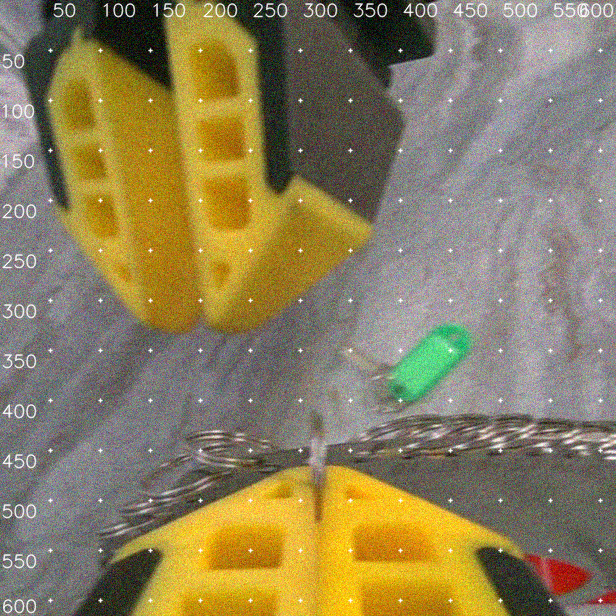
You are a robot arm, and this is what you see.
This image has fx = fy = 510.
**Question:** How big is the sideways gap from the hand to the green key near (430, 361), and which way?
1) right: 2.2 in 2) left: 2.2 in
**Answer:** 1

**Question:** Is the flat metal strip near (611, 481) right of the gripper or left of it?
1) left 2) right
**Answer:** 2

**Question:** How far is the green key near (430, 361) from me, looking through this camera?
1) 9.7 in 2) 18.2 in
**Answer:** 1

